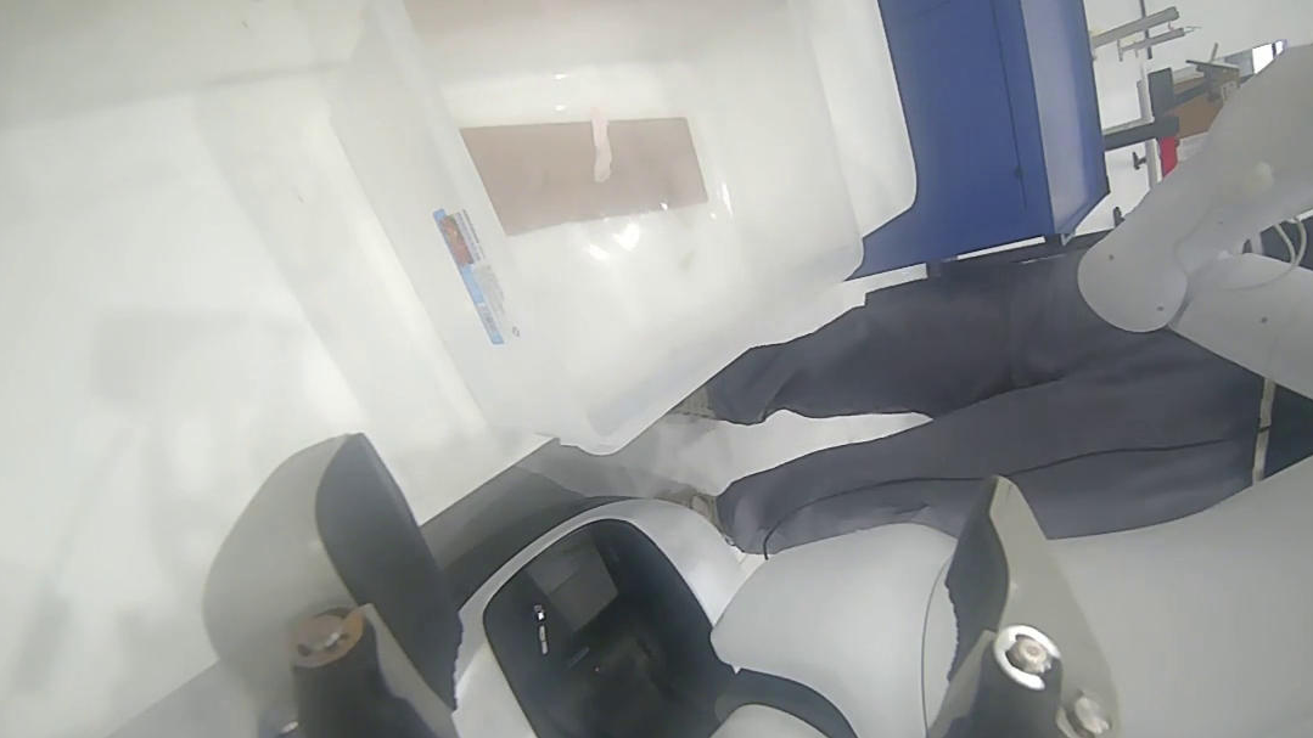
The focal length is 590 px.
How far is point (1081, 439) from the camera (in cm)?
66.7
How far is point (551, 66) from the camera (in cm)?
35.1
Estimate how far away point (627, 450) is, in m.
1.265
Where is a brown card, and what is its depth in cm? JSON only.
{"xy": [536, 169], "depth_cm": 34.3}
